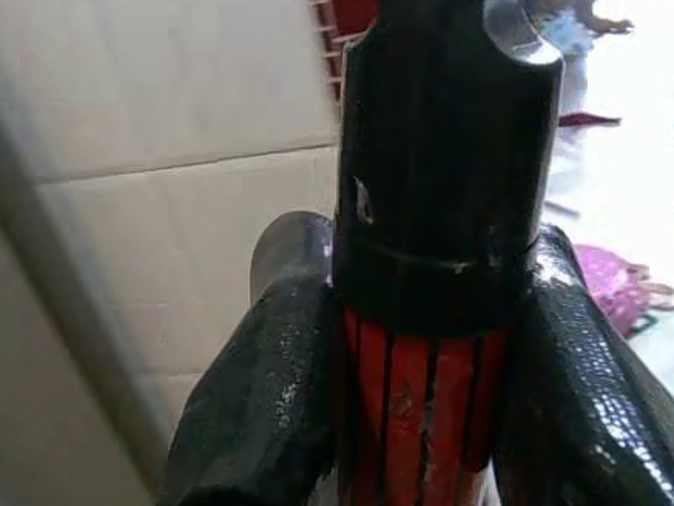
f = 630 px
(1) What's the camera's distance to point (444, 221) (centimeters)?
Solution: Point (444, 221) sits about 6.1cm away.
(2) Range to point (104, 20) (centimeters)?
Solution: Maybe 48.5cm.
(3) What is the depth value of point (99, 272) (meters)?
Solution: Maybe 0.639m.
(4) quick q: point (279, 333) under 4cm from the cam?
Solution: no
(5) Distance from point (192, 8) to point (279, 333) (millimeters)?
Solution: Best guess: 444mm.
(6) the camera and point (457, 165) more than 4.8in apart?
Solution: no
